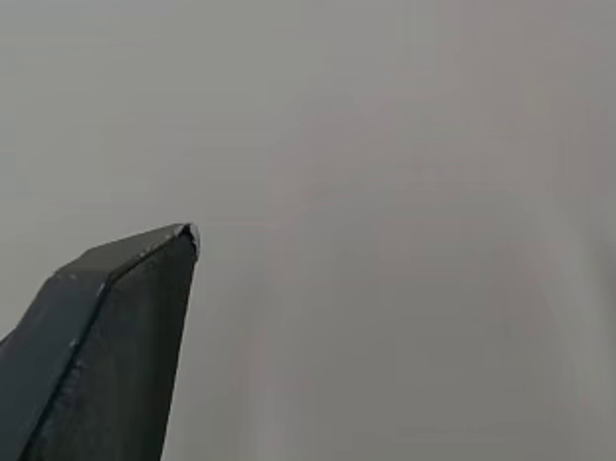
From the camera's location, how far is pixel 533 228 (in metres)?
0.162

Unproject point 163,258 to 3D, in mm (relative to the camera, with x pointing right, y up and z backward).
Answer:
(-17, -3, -93)

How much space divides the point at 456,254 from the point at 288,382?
0.141 ft

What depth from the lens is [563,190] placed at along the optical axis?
0.164m

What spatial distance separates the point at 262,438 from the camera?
152mm

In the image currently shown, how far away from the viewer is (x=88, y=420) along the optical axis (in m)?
0.070

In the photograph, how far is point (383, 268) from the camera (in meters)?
0.162

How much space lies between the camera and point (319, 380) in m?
0.154

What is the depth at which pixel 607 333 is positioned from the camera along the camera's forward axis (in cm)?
15.1

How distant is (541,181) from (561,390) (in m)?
0.045

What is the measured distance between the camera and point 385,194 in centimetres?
16.9

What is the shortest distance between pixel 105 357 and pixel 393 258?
3.80 inches

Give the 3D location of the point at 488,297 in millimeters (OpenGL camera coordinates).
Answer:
(37, -14, -158)

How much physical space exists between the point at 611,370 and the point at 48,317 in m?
0.113

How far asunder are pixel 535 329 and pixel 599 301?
0.014m

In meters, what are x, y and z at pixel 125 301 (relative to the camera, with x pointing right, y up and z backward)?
(-0.018, -0.007, -0.080)

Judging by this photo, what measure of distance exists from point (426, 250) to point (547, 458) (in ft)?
0.156

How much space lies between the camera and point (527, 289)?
0.157 meters
